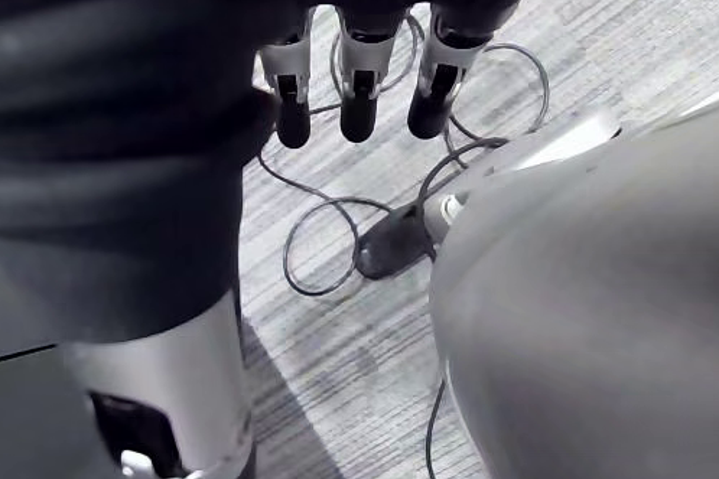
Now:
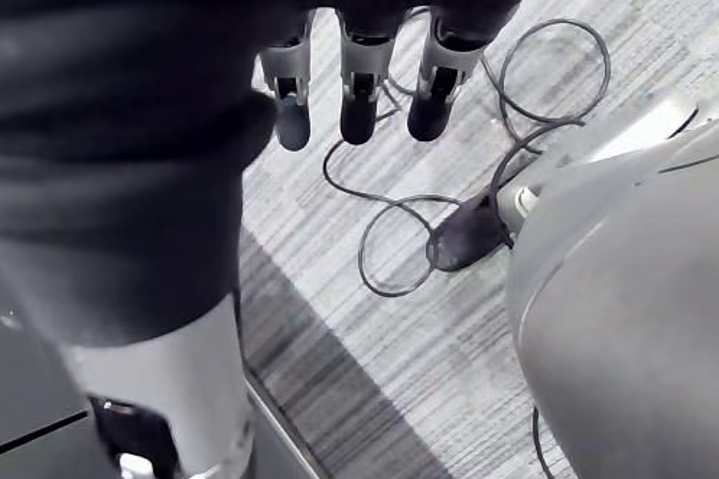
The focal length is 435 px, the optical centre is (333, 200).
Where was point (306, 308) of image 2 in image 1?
hidden
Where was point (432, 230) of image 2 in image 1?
[359, 234]
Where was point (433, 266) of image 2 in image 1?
[356, 267]
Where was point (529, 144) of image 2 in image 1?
[460, 157]
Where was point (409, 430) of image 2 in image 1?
[308, 427]
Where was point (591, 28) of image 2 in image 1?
[537, 59]
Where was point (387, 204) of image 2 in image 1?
[321, 198]
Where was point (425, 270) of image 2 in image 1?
[347, 271]
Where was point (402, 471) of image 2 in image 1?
[295, 466]
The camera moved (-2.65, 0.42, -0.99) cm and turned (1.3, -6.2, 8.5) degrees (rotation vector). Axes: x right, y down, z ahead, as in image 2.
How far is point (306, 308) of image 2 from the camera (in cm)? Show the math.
Match in image 1: hidden, so can't triangulate
Depth by eye: about 61.8 cm
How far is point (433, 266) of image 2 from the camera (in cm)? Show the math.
Match in image 1: (356, 267)
Lens distortion: small
Corrected for the turn = (356, 267) rotated by (-1.3, 6.2, -8.5) degrees = (414, 270)
Shift in x = 414 - 433 = -19 px
Pixels from centre = 414 - 333 = 81 px
Depth = (focal length * move right - pixels from centre * move ahead) / shift = (435 * (-2.65) - 81 * (-0.99)) / (-19) = (-1152.75 - (-80.19)) / (-19) = -1072.56 / (-19) = 56.5 cm
